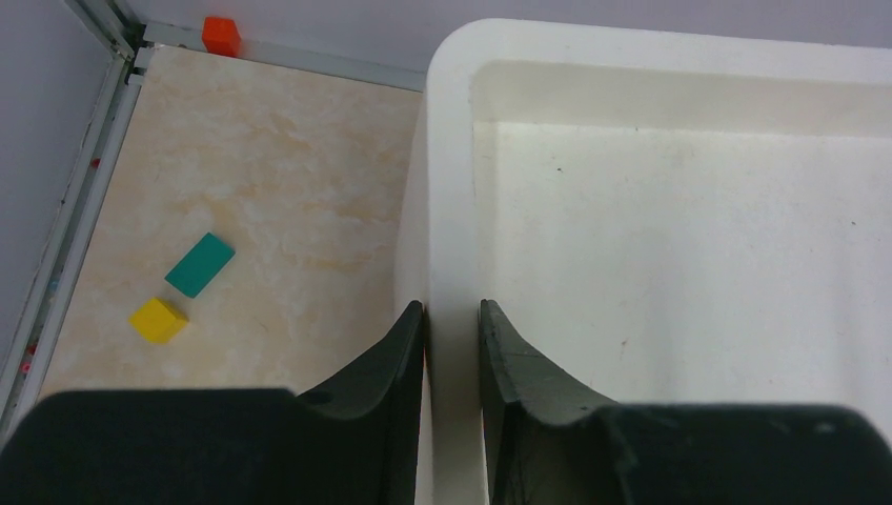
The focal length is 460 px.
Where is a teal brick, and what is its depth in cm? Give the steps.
Pixel: (208, 257)
Edge pixels: (177, 289), (222, 242)
Size in the image = sqrt((222 - 177)^2 + (289 - 242)^2) = 65 px
True size ≈ 5.1 cm
Depth = focal length * true size / size in the image = 460 * 5.1 / 65 = 36.1 cm
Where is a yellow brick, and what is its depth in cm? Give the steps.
Pixel: (156, 320)
Edge pixels: (144, 305), (173, 336)
Size in the image = sqrt((173 - 144)^2 + (336 - 305)^2) = 42 px
True size ≈ 3.1 cm
Depth = focal length * true size / size in the image = 460 * 3.1 / 42 = 34.0 cm
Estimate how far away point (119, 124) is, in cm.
41.3
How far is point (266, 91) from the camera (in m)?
0.424
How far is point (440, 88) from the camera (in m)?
0.144
